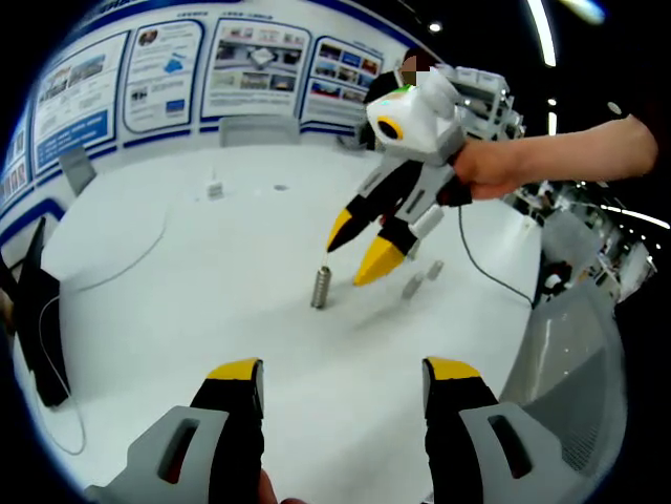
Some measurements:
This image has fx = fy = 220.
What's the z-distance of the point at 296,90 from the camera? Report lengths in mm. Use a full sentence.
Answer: The range from the camera to the point at 296,90 is 1734 millimetres.
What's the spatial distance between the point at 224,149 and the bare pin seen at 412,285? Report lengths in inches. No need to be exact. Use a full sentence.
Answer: A straight line from the point at 224,149 to the bare pin seen at 412,285 would be 36 inches long.
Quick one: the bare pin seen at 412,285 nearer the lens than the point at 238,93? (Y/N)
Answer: Y
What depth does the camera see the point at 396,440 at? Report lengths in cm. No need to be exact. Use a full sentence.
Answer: The point at 396,440 is at a depth of 14 centimetres.
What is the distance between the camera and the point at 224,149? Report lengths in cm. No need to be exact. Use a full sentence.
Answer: Relative to the camera, the point at 224,149 sits at a depth of 79 centimetres.
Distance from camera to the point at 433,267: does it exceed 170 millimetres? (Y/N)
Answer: Y
